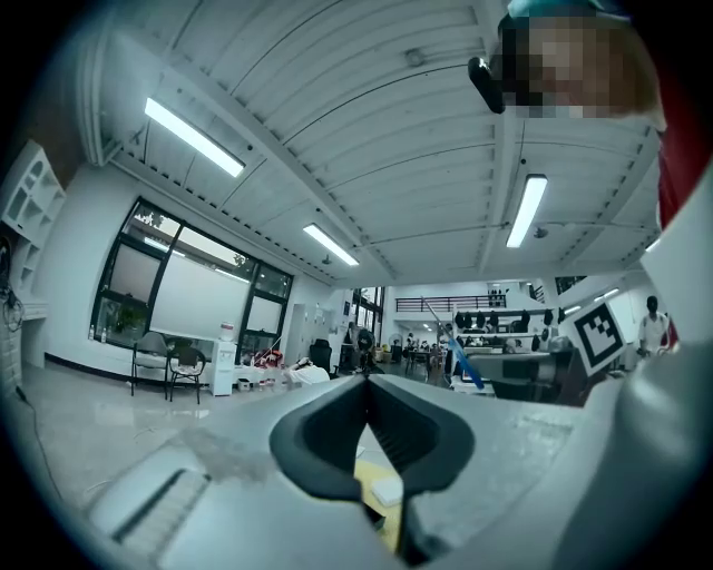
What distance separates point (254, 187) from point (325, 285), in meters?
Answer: around 3.07 m
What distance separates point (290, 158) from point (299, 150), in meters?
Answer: around 0.12 m
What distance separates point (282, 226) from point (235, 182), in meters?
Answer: around 1.02 m
